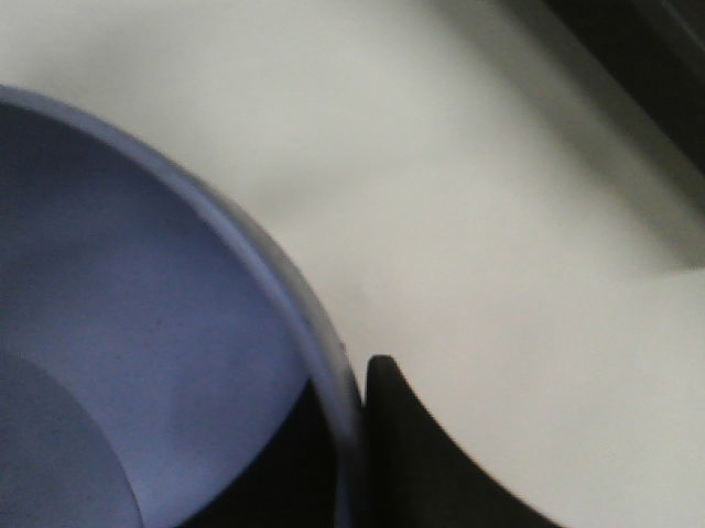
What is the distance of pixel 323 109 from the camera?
30.1 centimetres

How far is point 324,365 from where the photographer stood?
0.110 m

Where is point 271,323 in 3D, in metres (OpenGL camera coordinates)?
(-0.023, -0.019, -0.146)

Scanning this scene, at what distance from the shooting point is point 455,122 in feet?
0.965

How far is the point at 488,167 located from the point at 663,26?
12.3 cm

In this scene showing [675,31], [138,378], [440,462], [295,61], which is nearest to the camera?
[440,462]

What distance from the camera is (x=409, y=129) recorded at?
0.300m

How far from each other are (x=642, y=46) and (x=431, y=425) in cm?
17.1

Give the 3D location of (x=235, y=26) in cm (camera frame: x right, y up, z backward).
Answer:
(-6.5, 12.1, -29.2)

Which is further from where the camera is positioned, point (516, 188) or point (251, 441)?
point (516, 188)

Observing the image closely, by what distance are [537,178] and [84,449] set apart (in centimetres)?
25.0

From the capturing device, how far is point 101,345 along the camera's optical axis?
15.8 centimetres

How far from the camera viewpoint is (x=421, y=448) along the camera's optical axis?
0.079 meters

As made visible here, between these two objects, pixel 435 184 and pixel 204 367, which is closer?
pixel 204 367

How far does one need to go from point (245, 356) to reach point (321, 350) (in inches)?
1.43

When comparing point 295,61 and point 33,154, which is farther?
point 295,61

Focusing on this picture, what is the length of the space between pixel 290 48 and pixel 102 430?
21.3 centimetres

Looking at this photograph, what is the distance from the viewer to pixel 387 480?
85mm

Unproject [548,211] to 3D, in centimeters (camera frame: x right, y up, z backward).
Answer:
(10.9, 2.3, -30.9)

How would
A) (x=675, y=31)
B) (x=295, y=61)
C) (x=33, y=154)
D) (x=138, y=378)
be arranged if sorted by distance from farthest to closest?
(x=295, y=61)
(x=675, y=31)
(x=138, y=378)
(x=33, y=154)

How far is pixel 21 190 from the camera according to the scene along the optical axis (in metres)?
0.142

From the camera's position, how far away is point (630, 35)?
0.629 feet

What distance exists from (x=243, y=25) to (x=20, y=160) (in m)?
0.184
